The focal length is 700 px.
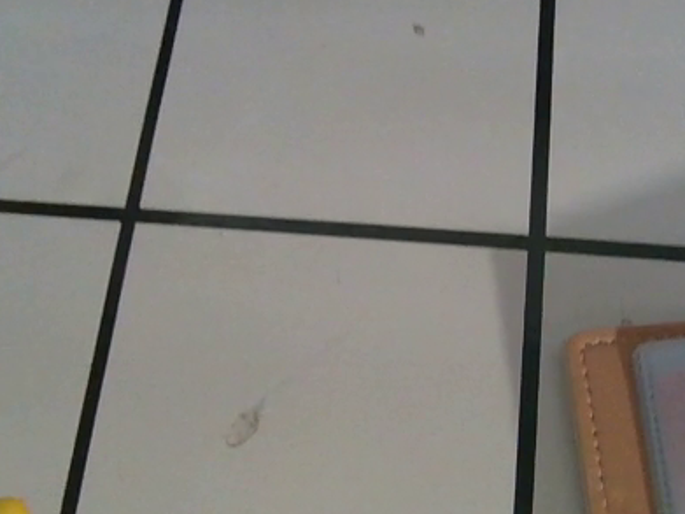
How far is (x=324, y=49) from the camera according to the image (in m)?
0.183

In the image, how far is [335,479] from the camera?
0.149 m

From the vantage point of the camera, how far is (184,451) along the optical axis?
15.6 centimetres

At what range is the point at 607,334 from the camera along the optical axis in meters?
0.150

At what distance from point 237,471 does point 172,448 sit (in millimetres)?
16

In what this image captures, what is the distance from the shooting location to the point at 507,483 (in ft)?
0.473

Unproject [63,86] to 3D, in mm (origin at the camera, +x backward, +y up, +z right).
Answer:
(-191, 46, -75)

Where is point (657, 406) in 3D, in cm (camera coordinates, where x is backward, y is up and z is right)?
(-14.4, -3.2, 6.8)

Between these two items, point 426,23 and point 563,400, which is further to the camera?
point 426,23

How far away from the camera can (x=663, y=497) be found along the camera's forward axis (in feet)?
0.453

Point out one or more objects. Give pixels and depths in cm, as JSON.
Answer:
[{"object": "open card holder", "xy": [608, 506], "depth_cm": 13.9}]

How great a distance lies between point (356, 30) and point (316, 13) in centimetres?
1.2

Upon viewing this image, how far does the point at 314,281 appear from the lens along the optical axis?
16.4 centimetres

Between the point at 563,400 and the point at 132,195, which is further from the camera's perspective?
the point at 132,195

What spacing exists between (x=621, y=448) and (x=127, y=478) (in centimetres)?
10.9

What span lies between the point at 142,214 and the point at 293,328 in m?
0.049

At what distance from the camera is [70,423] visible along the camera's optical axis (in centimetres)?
16.2
